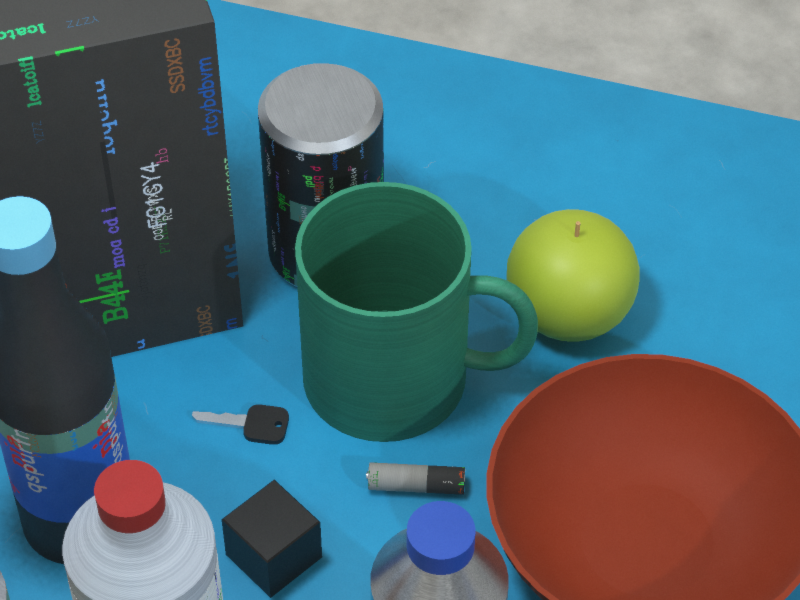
What distance separates the bowl located at (648, 485) from the camera? Answer: 107.6cm.
What distance separates the battery located at (416, 478) from the camera? Answer: 106.7cm.
What distance separates the cube located at (272, 538) from the camera? Answer: 101.9cm.
